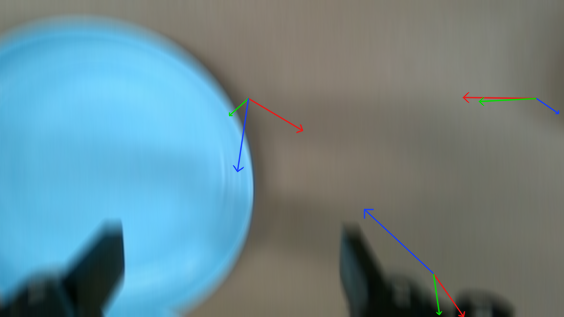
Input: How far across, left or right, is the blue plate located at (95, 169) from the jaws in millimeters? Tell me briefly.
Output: 99 millimetres left, roughly.
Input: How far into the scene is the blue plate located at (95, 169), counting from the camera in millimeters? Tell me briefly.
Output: I'd say 247 millimetres.
